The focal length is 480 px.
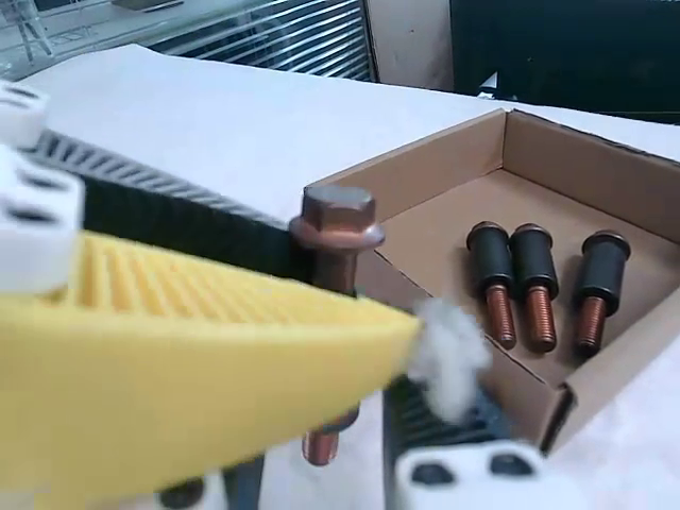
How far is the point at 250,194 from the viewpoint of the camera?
36.2cm

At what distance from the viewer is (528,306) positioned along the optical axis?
221 millimetres

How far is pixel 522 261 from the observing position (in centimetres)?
23.5

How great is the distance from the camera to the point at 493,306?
22.2cm

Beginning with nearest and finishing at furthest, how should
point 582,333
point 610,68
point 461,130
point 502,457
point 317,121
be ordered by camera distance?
1. point 502,457
2. point 582,333
3. point 461,130
4. point 317,121
5. point 610,68

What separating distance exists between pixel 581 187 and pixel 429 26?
1025 millimetres

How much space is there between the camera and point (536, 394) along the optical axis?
156 millimetres

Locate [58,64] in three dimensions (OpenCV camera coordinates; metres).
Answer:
(-0.460, -0.303, 0.759)

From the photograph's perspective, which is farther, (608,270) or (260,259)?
(608,270)

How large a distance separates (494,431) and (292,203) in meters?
0.277

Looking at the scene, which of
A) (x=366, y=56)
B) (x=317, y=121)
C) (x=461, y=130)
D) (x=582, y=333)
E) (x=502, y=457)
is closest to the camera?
(x=502, y=457)

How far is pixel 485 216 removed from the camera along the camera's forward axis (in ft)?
0.957

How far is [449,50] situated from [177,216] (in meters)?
1.354

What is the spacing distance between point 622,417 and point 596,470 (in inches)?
1.09

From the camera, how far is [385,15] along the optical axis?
3.317ft

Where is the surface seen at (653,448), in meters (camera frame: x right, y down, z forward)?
(0.111, 0.071, 0.175)

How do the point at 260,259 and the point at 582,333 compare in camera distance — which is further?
the point at 582,333

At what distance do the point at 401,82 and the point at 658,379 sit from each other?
3.334 ft

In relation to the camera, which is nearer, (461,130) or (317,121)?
(461,130)

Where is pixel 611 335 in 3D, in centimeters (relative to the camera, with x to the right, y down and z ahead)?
(11.7, 3.5, 21.4)

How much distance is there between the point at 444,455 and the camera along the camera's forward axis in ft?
0.262

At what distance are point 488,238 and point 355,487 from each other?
138 millimetres

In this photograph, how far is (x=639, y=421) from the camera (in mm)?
185
